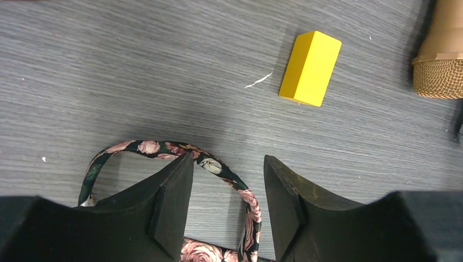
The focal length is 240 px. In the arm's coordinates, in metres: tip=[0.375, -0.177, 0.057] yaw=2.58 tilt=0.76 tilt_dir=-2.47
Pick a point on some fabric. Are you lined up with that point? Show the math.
Fabric: at (198, 251)
Going straight down, the gripper lands at: (211, 146)
Error right in the picture ≈ -0.012 m
Error up in the picture ≈ -0.090 m
Picture right, in the arm's axes = (cos(yaw), sin(yaw)) = (cos(2.58), sin(2.58)) = (-0.846, 0.533)
Picture up, in the arm's axes = (-sin(yaw), cos(yaw)) = (-0.533, -0.846)
Move = error right * picture right + error up * picture up = -0.012 * (-0.846, 0.533) + (-0.090) * (-0.533, -0.846) = (0.058, 0.070) m
Goal = tip + move = (0.375, -0.177) + (0.058, 0.070) = (0.433, -0.107) m
Distance to move = sqrt(0.058^2 + 0.070^2) = 0.091 m
Lined up (within 0.02 m)? 0.091 >= 0.02, so no
